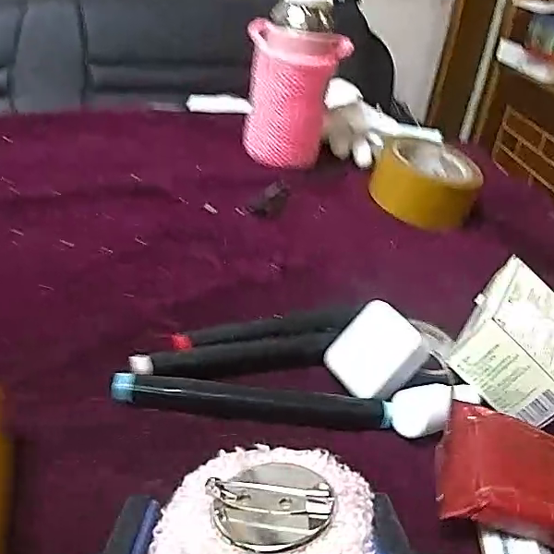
(1) If you widened the canvas to add room next to the white charger cube seen at (380, 351) on the side away from the pink knitted bottle seen at (294, 67), which edge would you extend, right or left?
Solution: Right.
(2) Quick one: tapping the white charger cube seen at (380, 351) to move it farther from the pink knitted bottle seen at (294, 67). right or left side, as seen in the image?
Solution: Left.
(3) Would the NumPy slice img[:, :img.shape[1] // 2] include the part of the beige box seen at (519, 351)?
Solution: No.
(4) Which of the pink knitted bottle seen at (294, 67) or the white charger cube seen at (380, 351) survives longer if the picture is cropped downward from its top?
Solution: The white charger cube.
(5) If the white charger cube seen at (380, 351) and the pink knitted bottle seen at (294, 67) swapped places, would the white charger cube seen at (380, 351) end up closer to the camera than it is now?
Solution: No.
